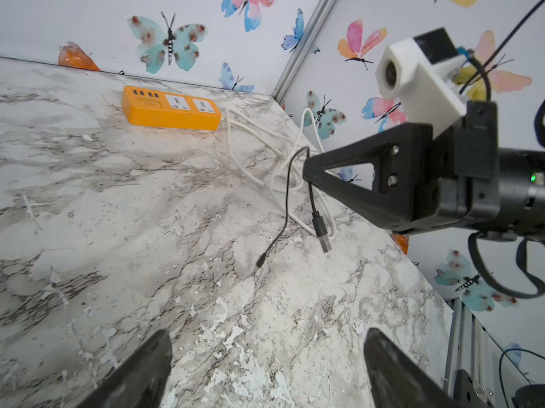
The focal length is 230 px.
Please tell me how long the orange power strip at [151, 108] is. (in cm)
16.0 centimetres

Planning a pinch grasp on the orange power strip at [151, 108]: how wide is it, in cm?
5.8 centimetres

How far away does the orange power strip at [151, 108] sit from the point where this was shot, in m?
0.352 metres

